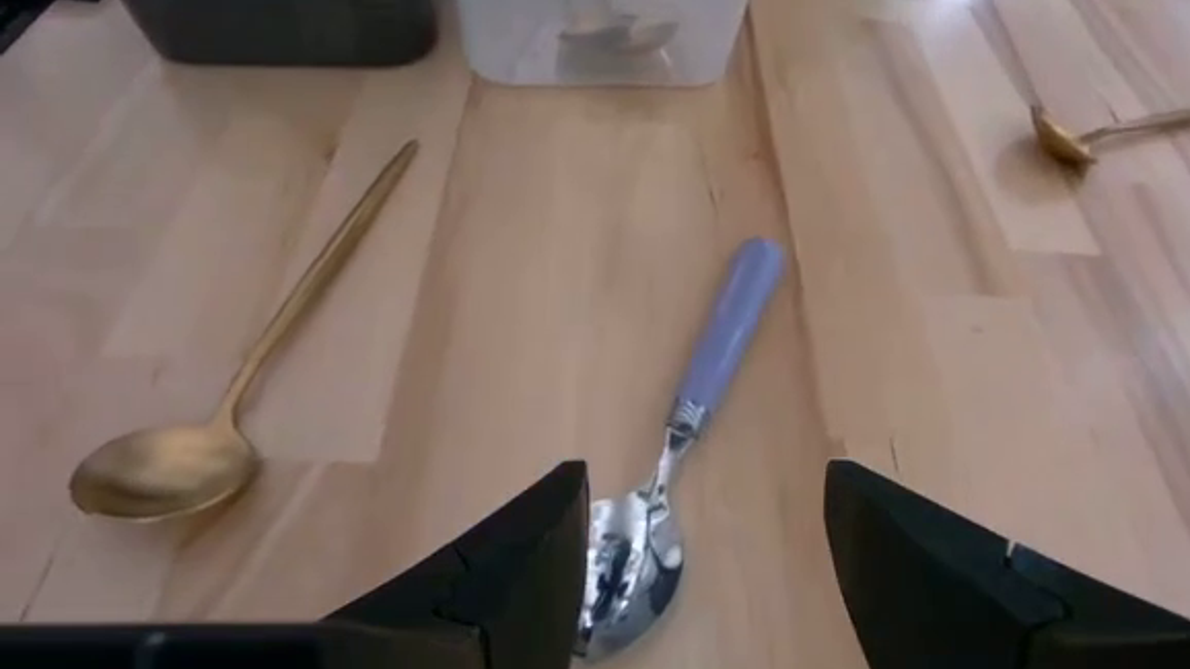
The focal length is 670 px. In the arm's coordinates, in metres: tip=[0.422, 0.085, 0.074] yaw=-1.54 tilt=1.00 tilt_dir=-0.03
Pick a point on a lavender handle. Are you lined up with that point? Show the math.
Lavender handle: pixel (756, 264)
Spot straight below the gripper: (666, 628)
Offset right in the picture ≈ 0.034 m
Offset up in the picture ≈ 0.128 m
Picture right, in the arm's axes = (cos(yaw), sin(yaw)) = (cos(-1.54), sin(-1.54)) = (0.031, -1.000)
Picture up, in the arm's axes = (-sin(yaw), cos(yaw)) = (1.000, 0.031)
Move = offset right × picture right + offset up × picture up = 0.034 × (0.031, -1.000) + 0.128 × (1.000, 0.031) = (0.129, -0.030) m
Target = tip + move = (0.422, 0.085) + (0.129, -0.030) = (0.551, 0.055) m
Distance to move = √(0.129² + (-0.030)²) = 0.132 m
Lined up (within 0.02 m)? 0.132 ≥ 0.02, so no
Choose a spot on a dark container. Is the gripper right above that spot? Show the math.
Dark container: pixel (217, 29)
Spot straight below the gripper: (666, 628)
Offset right in the picture ≈ -0.193 m
Offset up in the picture ≈ 0.234 m
Picture right, in the arm's axes = (cos(yaw), sin(yaw)) = (cos(-1.54), sin(-1.54)) = (0.031, -1.000)
Picture up, in the arm's axes = (-sin(yaw), cos(yaw)) = (1.000, 0.031)
Move = offset right × picture right + offset up × picture up = -0.193 × (0.031, -1.000) + 0.234 × (1.000, 0.031) = (0.228, 0.200) m
Target = tip + move = (0.422, 0.085) + (0.228, 0.200) = (0.650, 0.285) m
Distance to move = √(0.228² + 0.200²) = 0.303 m
Lined up (within 0.02 m)? 0.303 ≥ 0.02, so no
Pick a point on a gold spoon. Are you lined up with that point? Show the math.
Gold spoon: pixel (161, 472)
Spot straight below the gripper: (666, 628)
Offset right in the picture ≈ -0.141 m
Offset up in the picture ≈ 0.036 m
Picture right, in the arm's axes = (cos(yaw), sin(yaw)) = (cos(-1.54), sin(-1.54)) = (0.031, -1.000)
Picture up, in the arm's axes = (-sin(yaw), cos(yaw)) = (1.000, 0.031)
Move = offset right × picture right + offset up × picture up = -0.141 × (0.031, -1.000) + 0.036 × (1.000, 0.031) = (0.032, 0.142) m
Target = tip + move = (0.422, 0.085) + (0.032, 0.142) = (0.454, 0.227) m
Distance to move = √(0.032² + 0.142²) = 0.146 m
Lined up (within 0.02 m)? 0.146 ≥ 0.02, so no
